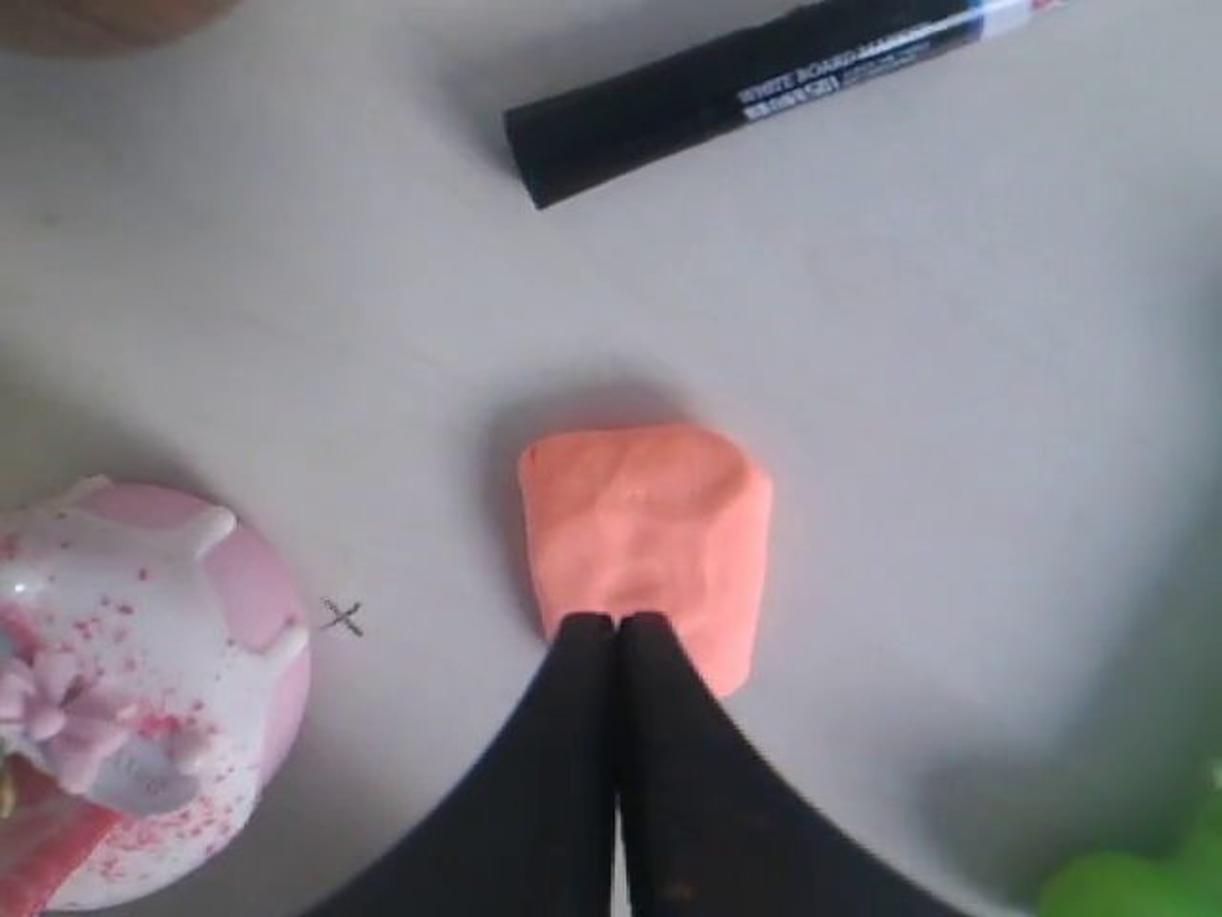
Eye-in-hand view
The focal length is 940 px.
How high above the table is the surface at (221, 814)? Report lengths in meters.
Its height is 0.036 metres.

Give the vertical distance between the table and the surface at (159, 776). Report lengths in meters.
Its height is 0.043 metres.

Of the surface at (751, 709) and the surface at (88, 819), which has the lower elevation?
It's the surface at (751, 709).

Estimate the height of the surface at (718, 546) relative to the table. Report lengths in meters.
Its height is 0.016 metres.

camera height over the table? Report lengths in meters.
The camera is at 0.172 metres.

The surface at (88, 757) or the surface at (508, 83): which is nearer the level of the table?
The surface at (508, 83) is lower.

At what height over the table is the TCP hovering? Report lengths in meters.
The drop is 0.060 metres.

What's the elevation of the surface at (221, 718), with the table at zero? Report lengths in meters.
Its height is 0.036 metres.

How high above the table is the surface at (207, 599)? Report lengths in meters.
It's 0.029 metres up.

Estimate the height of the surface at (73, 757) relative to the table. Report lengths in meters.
Its height is 0.048 metres.

